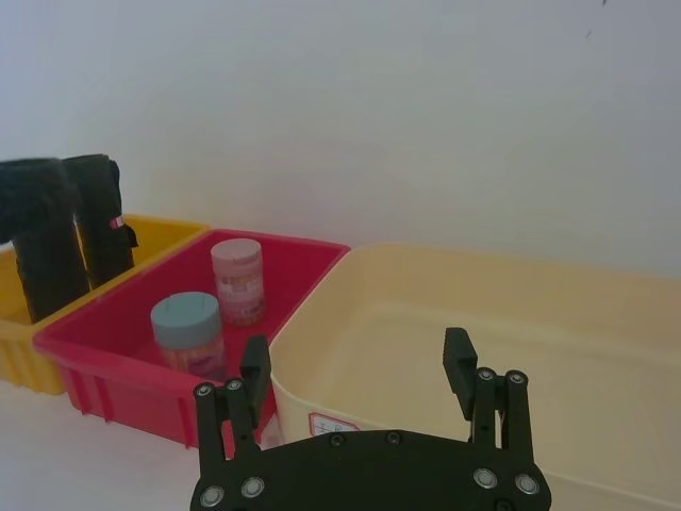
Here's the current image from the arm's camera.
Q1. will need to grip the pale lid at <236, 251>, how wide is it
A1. 0.047 metres.

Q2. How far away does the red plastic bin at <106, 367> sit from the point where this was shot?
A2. 0.276 metres.

